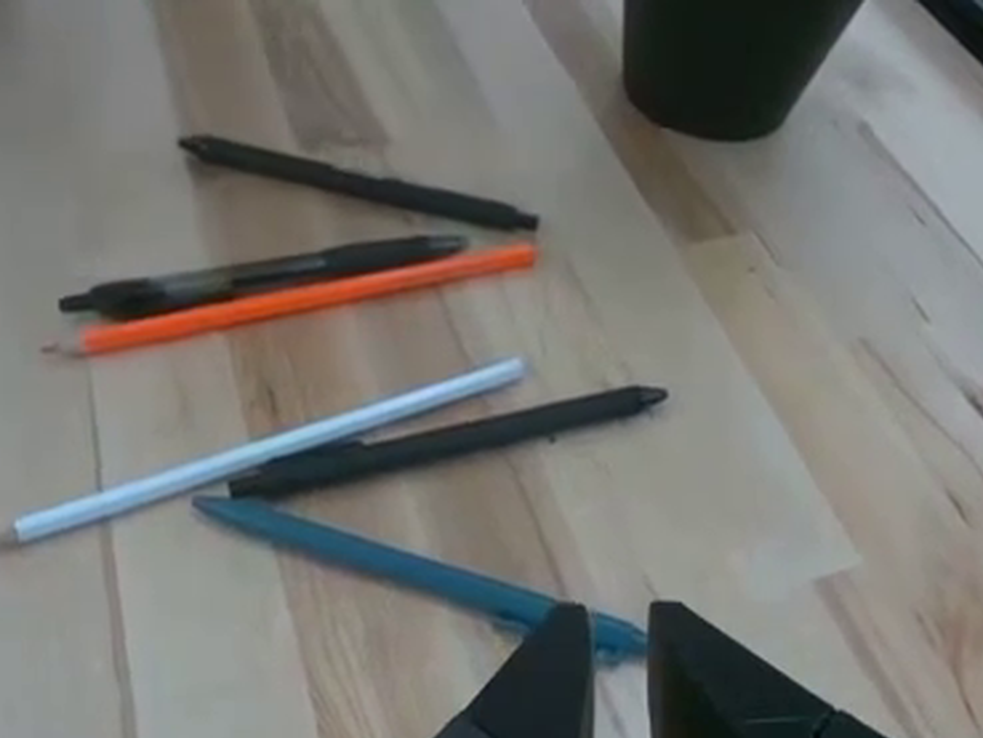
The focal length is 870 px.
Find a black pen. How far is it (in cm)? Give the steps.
Location: (339, 464)
Opposite edges: (230, 489), (663, 390)
Size in the image = √((663 − 230)² + (489 − 390)²) = 444 px
Actual size ≈ 14.5 cm
Distance from the camera = focal length × actual size ÷ size in the image = 870 × 14.5 ÷ 444 = 28.4 cm
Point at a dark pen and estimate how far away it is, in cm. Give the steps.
Location: (155, 294)
Opposite edges: (63, 310), (465, 246)
Size in the image = √((465 − 63)² + (310 − 246)²) = 407 px
Actual size ≈ 14.3 cm
Distance from the camera = focal length × actual size ÷ size in the image = 870 × 14.3 ÷ 407 = 30.6 cm
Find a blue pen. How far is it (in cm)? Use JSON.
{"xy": [483, 595], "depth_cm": 25.0}
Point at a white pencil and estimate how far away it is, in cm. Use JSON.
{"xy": [145, 491], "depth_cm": 25.6}
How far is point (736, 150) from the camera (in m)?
0.390
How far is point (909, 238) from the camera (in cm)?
37.1
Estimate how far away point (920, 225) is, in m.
0.376
